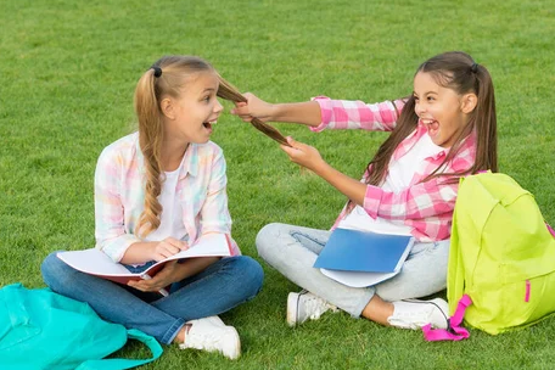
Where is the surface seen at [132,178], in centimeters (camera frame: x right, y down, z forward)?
(-58, -3, 392)

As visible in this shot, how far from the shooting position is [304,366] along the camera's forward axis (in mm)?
3555

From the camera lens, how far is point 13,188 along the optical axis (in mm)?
5680

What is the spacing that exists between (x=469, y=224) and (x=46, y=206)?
2.57 metres

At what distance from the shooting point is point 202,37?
31.5ft

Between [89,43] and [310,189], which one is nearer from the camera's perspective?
[310,189]

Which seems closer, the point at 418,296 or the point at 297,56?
the point at 418,296

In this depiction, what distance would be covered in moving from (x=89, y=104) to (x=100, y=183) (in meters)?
3.61

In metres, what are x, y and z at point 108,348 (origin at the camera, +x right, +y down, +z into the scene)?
(-0.63, 0.61, 3.67)

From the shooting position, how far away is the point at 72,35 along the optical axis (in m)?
9.62

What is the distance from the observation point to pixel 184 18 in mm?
10340

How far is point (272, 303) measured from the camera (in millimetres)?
4214

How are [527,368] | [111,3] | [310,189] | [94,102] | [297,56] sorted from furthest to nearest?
[111,3], [297,56], [94,102], [310,189], [527,368]

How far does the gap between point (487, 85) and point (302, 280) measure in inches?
43.9

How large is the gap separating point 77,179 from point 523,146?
2.77 meters

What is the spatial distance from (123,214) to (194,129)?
45cm

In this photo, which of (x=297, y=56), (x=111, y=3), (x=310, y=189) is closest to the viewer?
(x=310, y=189)

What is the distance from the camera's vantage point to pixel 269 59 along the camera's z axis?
28.5 feet

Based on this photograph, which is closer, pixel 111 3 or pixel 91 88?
pixel 91 88

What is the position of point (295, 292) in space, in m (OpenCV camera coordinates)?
(0.08, 0.46, 4.20)

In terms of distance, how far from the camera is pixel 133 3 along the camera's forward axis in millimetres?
11074

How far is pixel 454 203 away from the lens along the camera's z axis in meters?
4.08

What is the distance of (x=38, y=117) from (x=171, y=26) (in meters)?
3.25
